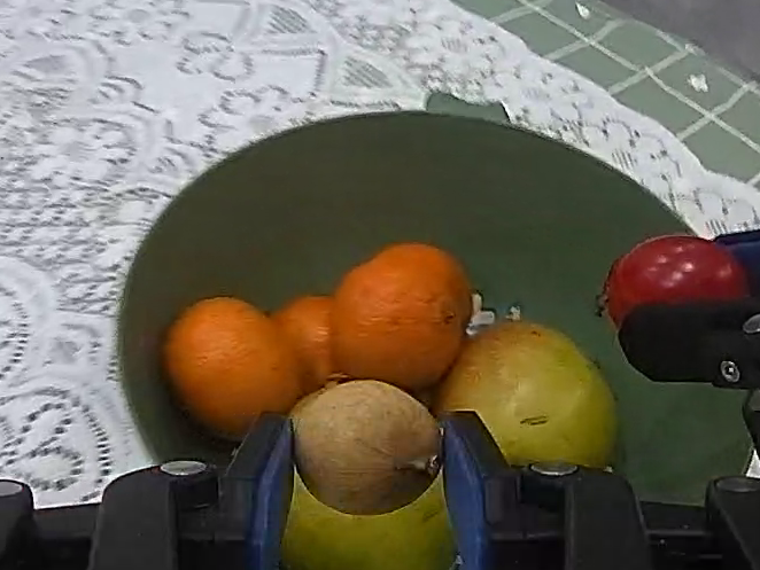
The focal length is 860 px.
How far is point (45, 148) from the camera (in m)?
0.41
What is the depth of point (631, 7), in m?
1.46
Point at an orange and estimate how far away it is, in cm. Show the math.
Pixel: (230, 362)
Edge pixels: (179, 400), (278, 330)
Span in the image = sqrt((278 - 179)^2 + (400 - 330)^2) = 121 px
Real span ≈ 3.8 cm
Depth = focal length * real span / span in the image = 860 * 3.8 / 121 = 27.0 cm
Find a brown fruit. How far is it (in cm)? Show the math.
Pixel: (363, 435)
Edge pixels: (360, 381), (373, 513)
Span in the image = sqrt((373 - 360)^2 + (513 - 381)^2) = 133 px
Real span ≈ 2.4 cm
Depth = focal length * real span / span in the image = 860 * 2.4 / 133 = 15.5 cm
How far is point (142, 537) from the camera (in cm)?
8.7
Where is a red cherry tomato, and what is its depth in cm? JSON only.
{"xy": [669, 268], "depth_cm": 19.0}
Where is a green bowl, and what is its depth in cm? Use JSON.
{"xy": [300, 207], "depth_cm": 31.4}
